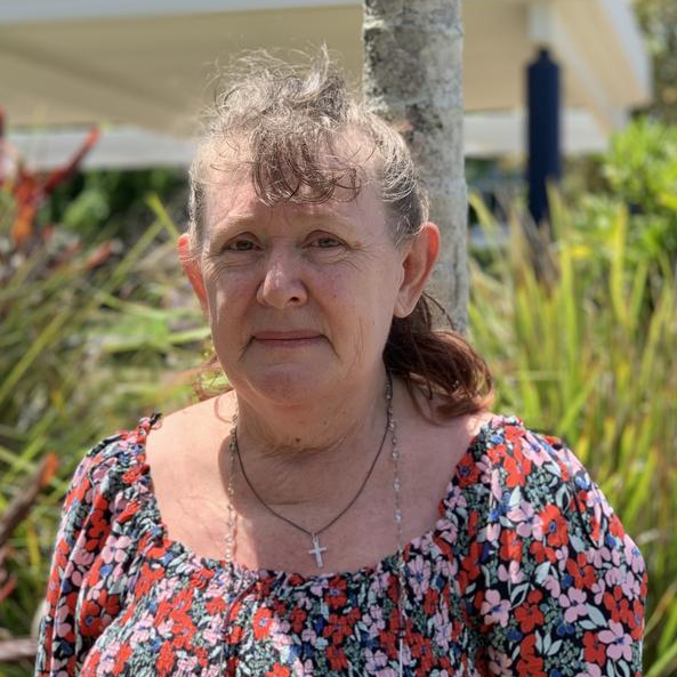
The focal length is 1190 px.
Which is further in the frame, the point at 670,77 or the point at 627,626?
the point at 670,77

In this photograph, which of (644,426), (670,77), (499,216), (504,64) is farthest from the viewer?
(670,77)

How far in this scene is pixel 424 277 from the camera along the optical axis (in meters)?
2.08

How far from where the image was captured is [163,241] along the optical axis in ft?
18.2

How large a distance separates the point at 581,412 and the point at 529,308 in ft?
1.52

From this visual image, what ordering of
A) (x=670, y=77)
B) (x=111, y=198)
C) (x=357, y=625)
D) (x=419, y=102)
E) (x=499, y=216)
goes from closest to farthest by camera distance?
(x=357, y=625) < (x=419, y=102) < (x=499, y=216) < (x=670, y=77) < (x=111, y=198)

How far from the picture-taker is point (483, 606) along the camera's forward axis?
6.00ft

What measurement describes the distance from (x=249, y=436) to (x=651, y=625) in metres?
1.75

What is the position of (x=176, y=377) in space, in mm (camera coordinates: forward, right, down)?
(3726, -508, 122)

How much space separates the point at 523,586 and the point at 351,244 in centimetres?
59

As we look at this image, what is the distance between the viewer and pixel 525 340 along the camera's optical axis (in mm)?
4101

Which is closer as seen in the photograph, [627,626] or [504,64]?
[627,626]

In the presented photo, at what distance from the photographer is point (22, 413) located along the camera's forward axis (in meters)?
4.55

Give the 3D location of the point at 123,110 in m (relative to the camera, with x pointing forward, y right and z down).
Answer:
(12.70, -2.29, -2.44)

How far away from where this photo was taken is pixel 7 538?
131 inches

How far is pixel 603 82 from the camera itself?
42.8ft

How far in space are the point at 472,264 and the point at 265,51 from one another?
2.56 metres

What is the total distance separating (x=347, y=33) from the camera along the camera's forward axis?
796 cm

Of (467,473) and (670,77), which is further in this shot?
(670,77)

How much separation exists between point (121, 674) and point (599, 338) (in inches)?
108

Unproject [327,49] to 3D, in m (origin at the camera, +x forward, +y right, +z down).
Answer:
(2.18, -0.02, -0.53)

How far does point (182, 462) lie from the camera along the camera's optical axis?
2159 mm

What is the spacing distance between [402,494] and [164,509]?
43cm
